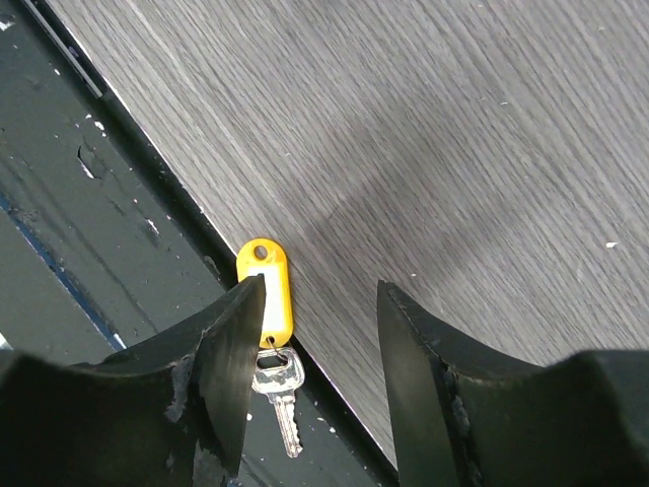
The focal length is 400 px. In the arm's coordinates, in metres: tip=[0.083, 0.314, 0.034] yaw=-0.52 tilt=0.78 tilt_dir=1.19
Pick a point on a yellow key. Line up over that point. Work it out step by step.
Yellow key: pixel (270, 286)
Spot straight below the gripper: (325, 280)
Gap right in the picture: about -0.023 m
Gap up in the picture: about -0.002 m
Picture right, in the arm's axes = (cos(yaw), sin(yaw)) = (cos(-0.52), sin(-0.52)) = (0.868, -0.497)
Picture up, in the arm's axes = (-sin(yaw), cos(yaw)) = (0.497, 0.868)
Move = gap right * picture right + gap up * picture up = -0.023 * (0.868, -0.497) + (-0.002) * (0.497, 0.868) = (-0.021, 0.010) m
Target = tip + move = (0.083, 0.314) + (-0.021, 0.010) = (0.062, 0.324) m
Length of the move = sqrt((-0.021)^2 + 0.010^2) = 0.023 m
Lined up to begin with (within 0.02 m)? 0.023 >= 0.02, so no
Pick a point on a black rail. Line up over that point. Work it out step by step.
Black rail: pixel (91, 234)
Spot straight below the gripper: (325, 280)
Gap right in the picture: about -0.105 m
Gap up in the picture: about 0.018 m
Picture right, in the arm's axes = (cos(yaw), sin(yaw)) = (cos(-0.52), sin(-0.52)) = (0.868, -0.497)
Picture up, in the arm's axes = (-sin(yaw), cos(yaw)) = (0.497, 0.868)
Move = gap right * picture right + gap up * picture up = -0.105 * (0.868, -0.497) + 0.018 * (0.497, 0.868) = (-0.082, 0.068) m
Target = tip + move = (0.083, 0.314) + (-0.082, 0.068) = (0.001, 0.382) m
Length of the move = sqrt((-0.082)^2 + 0.068^2) = 0.107 m
Lined up to begin with (within 0.02 m)? 0.107 >= 0.02, so no
